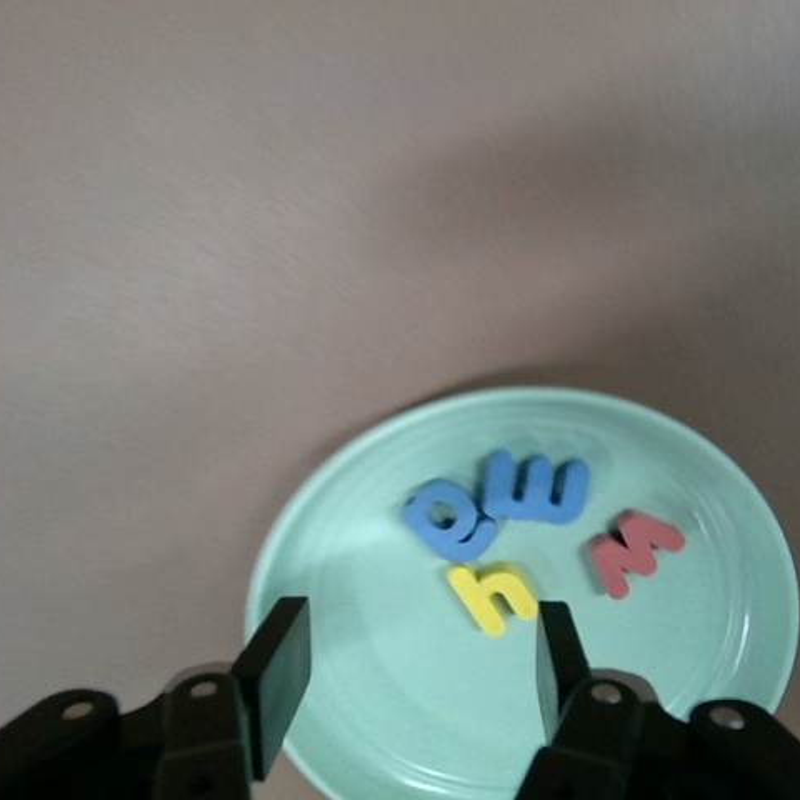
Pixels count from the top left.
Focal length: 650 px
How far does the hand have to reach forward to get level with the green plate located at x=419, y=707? About 100 mm.
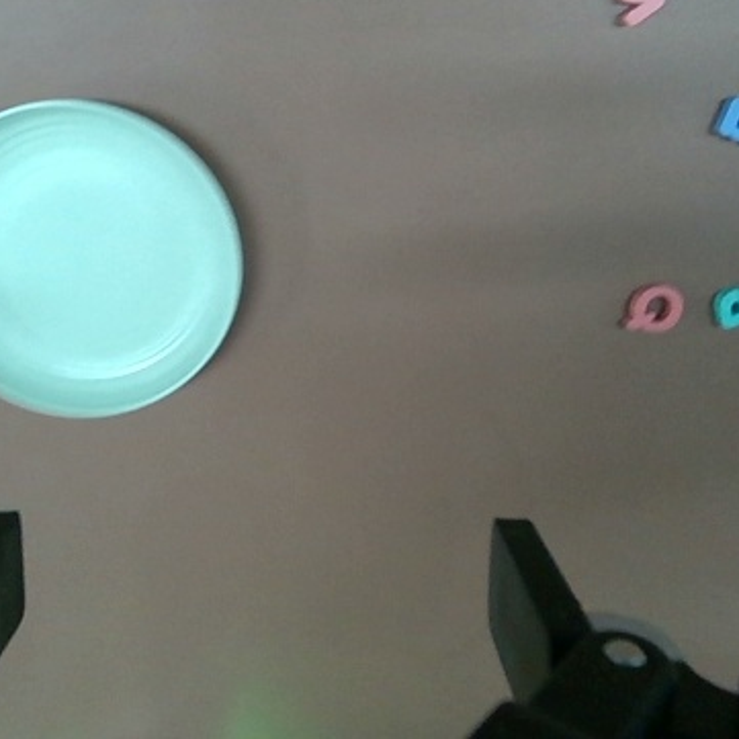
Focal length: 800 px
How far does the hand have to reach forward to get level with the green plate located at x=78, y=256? About 342 mm.
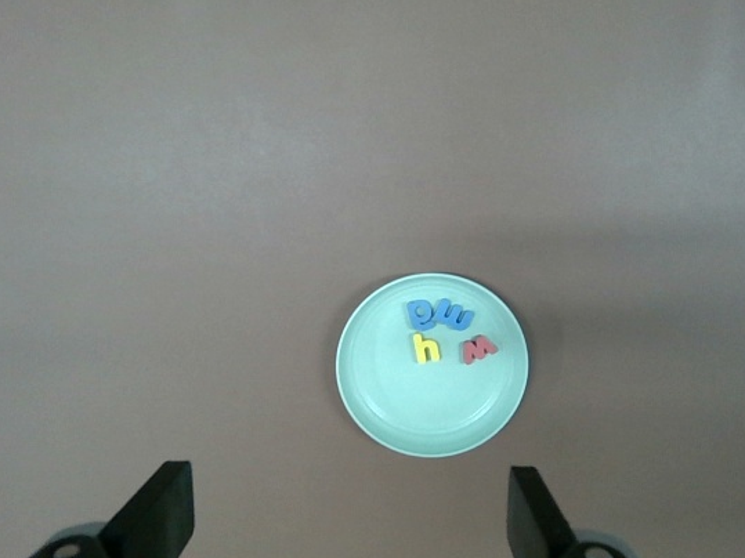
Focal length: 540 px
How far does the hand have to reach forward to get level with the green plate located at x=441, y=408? About 417 mm.
